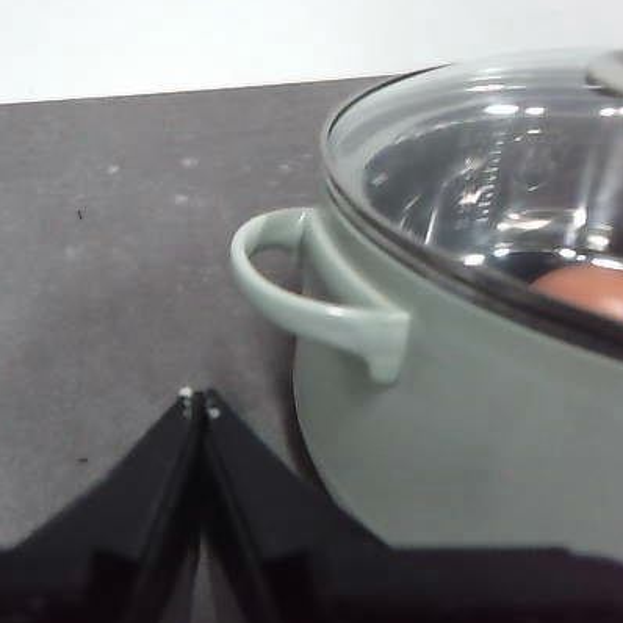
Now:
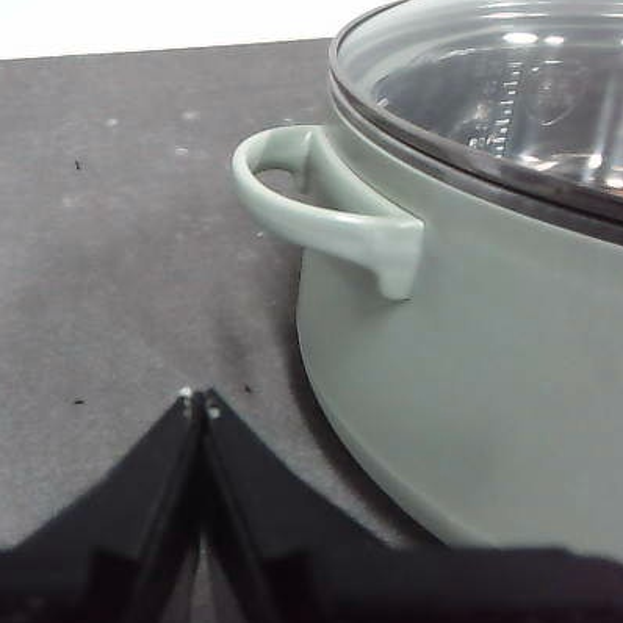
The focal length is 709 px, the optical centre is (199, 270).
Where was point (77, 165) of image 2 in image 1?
[79, 214]
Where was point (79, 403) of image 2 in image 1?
[83, 461]
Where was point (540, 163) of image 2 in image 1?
[526, 222]
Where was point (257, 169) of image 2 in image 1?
[254, 252]
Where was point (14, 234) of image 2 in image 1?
[19, 286]
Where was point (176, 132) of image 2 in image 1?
[176, 180]
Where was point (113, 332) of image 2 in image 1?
[116, 388]
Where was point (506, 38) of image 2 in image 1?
[489, 110]
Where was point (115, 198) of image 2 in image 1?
[116, 248]
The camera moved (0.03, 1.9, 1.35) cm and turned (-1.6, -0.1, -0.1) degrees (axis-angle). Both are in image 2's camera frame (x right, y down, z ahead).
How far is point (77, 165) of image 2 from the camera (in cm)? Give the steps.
Match in image 1: (79, 214)
Lens distortion: small
With the camera's turn undone = (79, 214) rotated by (1.6, 0.1, 0.1) degrees = (80, 194)
Parallax in y = 194 − 165 = 29 px
Pixels from centre = 194 − 270 = -76 px
Depth = (focal length × move down − pixels from centre × move ahead) / parallax = (709 × 1.9 − (-76) × 1.35) / 29 = (1347.1 − (-102.6)) / 29 = 1449.7 / 29 = 50.0 cm
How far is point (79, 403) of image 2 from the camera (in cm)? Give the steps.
Match in image 1: (83, 461)
Lens distortion: small
With the camera's turn undone = (83, 461) rotated by (1.6, 0.1, 0.1) degrees = (85, 440)
Parallax in y = 440 − 403 = 37 px
Pixels from centre = 440 − 270 = 170 px
Depth = (focal length × move down − pixels from centre × move ahead) / parallax = (709 × 1.9 − 170 × 1.35) / 37 = (1347.1 − 229.5) / 37 = 1117.6 / 37 = 30.2 cm
